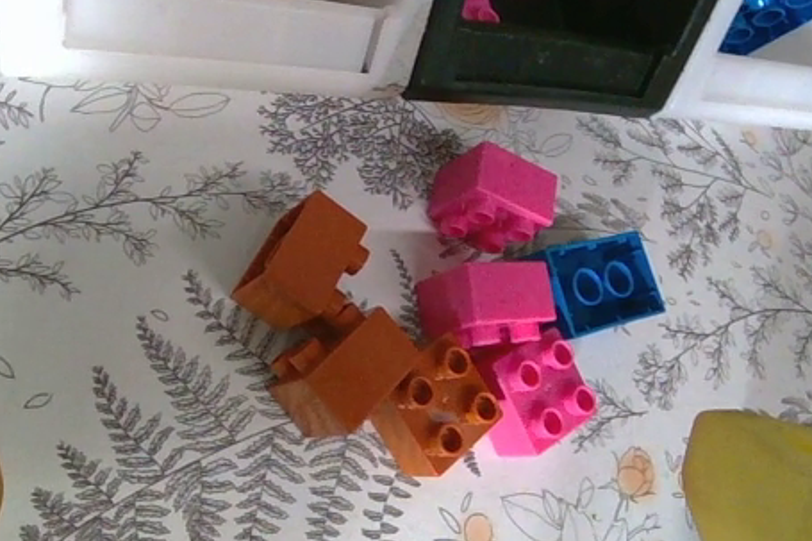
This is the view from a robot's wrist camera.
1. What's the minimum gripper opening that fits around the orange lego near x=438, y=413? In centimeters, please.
Around 3.5 cm across.
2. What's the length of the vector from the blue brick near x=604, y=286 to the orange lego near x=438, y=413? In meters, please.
Around 0.084 m, point to point.
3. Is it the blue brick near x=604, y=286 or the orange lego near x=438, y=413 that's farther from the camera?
The blue brick sits farther back.
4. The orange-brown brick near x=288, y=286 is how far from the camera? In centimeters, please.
Estimated at 18.7 cm.
